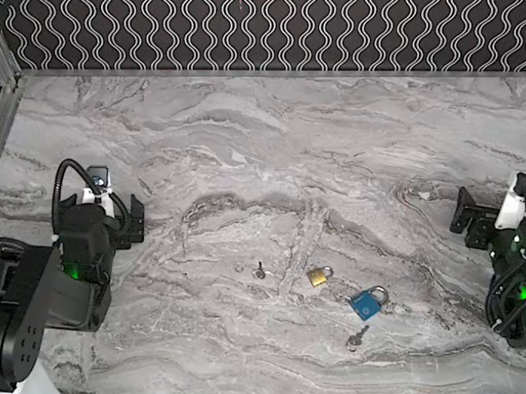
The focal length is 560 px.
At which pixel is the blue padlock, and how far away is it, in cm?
(369, 303), 89.9 cm
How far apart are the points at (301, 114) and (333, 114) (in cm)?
6.6
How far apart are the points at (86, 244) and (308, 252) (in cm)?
39.4
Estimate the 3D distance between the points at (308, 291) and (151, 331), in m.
0.259
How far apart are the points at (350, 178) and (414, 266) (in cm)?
19.8
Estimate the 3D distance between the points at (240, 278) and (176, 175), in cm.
24.0
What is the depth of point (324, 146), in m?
1.101
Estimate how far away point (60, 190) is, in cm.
71.5
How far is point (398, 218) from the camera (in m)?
1.002
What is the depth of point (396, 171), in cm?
106.6
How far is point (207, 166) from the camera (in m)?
1.070
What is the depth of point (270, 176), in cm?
105.8
